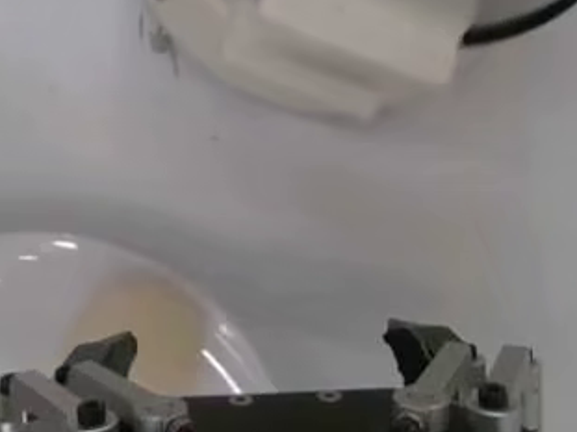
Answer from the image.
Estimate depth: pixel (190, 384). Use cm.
38.1
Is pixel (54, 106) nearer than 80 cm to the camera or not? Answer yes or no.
Yes
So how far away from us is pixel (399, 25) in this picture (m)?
0.239
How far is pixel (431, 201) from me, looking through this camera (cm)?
45.6
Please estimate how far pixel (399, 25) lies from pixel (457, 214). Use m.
0.245
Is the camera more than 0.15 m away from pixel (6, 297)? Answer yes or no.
Yes
